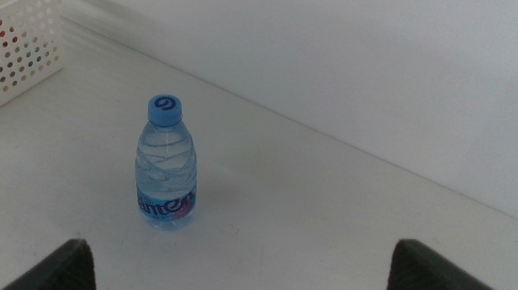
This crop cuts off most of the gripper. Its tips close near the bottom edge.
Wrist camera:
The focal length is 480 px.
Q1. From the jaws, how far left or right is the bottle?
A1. left 2.2 inches

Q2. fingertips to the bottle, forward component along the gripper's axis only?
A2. ~13.1 inches

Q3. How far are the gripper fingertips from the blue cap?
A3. ~13.1 inches

